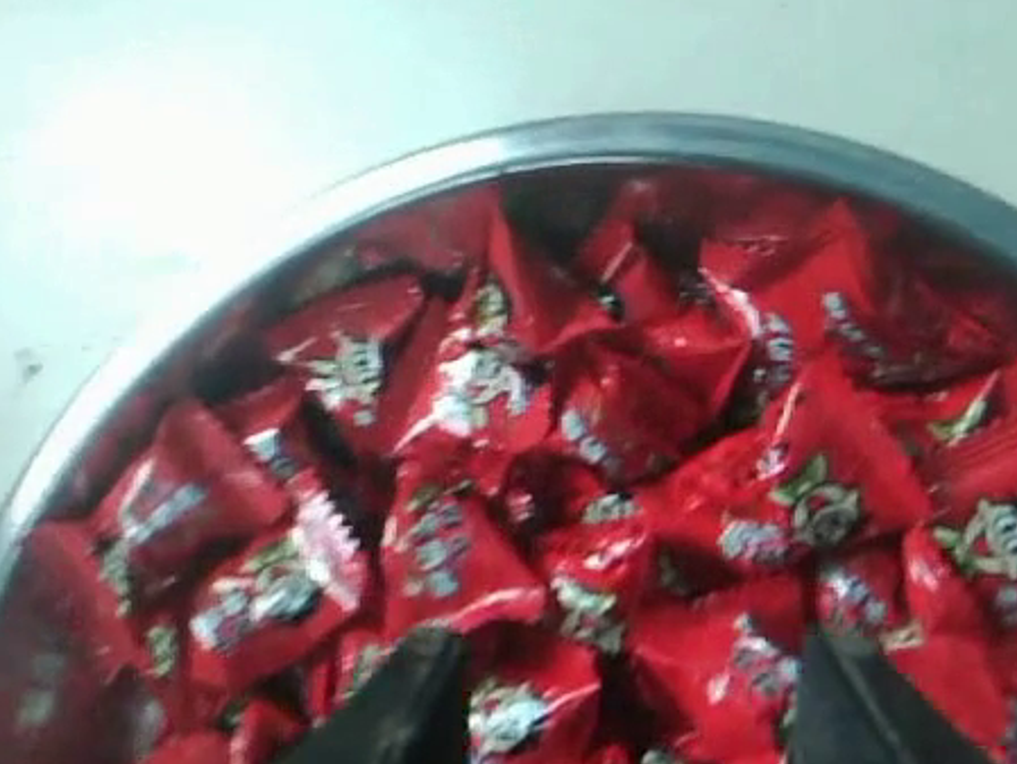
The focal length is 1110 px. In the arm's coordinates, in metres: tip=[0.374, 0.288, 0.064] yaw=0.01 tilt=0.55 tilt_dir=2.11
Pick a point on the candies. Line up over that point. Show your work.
Candies: pixel (791, 493)
Where the gripper would land: (721, 663)
Gap right in the image ≈ 0.009 m
Gap up in the image ≈ 0.025 m
Image right, in the arm's axes = (cos(yaw), sin(yaw)) = (cos(0.01), sin(0.01)) = (1.000, 0.010)
Image up, in the arm's axes = (-sin(yaw), cos(yaw)) = (-0.010, 1.000)
Move = gap right × image right + gap up × image up = 0.009 × (1.000, 0.010) + 0.025 × (-0.010, 1.000) = (0.009, 0.025) m
Target = tip + move = (0.374, 0.288) + (0.009, 0.025) = (0.383, 0.313) m
Distance to move = √(0.009² + 0.025²) = 0.027 m
Lined up before moving (within 0.02 m)? 0.027 ≥ 0.02, so no
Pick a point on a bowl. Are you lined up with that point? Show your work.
Bowl: pixel (667, 137)
Where the gripper would land: (721, 663)
Gap right in the image ≈ -0.010 m
Gap up in the image ≈ 0.080 m
Image right, in the arm's axes = (cos(yaw), sin(yaw)) = (cos(0.01), sin(0.01)) = (1.000, 0.010)
Image up, in the arm's axes = (-sin(yaw), cos(yaw)) = (-0.010, 1.000)
Move = gap right × image right + gap up × image up = -0.010 × (1.000, 0.010) + 0.080 × (-0.010, 1.000) = (-0.011, 0.080) m
Target = tip + move = (0.374, 0.288) + (-0.011, 0.080) = (0.363, 0.368) m
Distance to move = √((-0.011)² + 0.080²) = 0.081 m
Lined up (within 0.02 m)? 0.081 ≥ 0.02, so no
